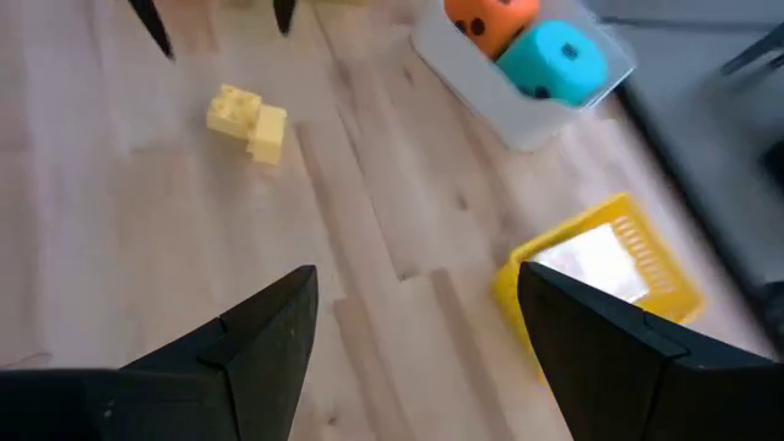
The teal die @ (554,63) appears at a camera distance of 0.34 m.
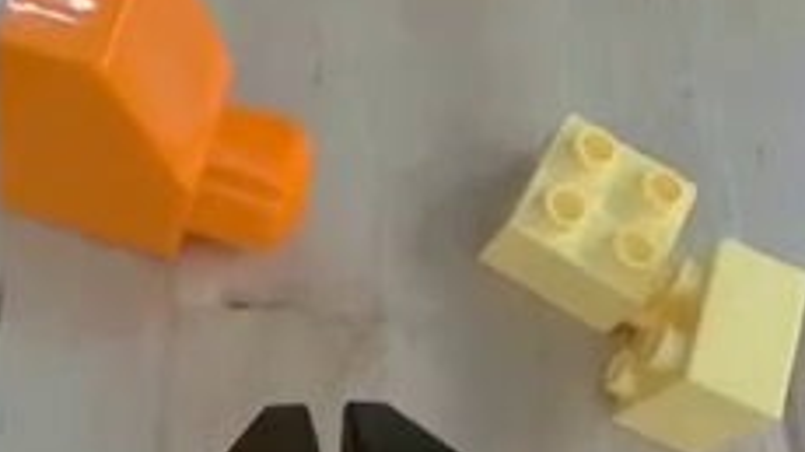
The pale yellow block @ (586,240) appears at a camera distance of 0.23 m.
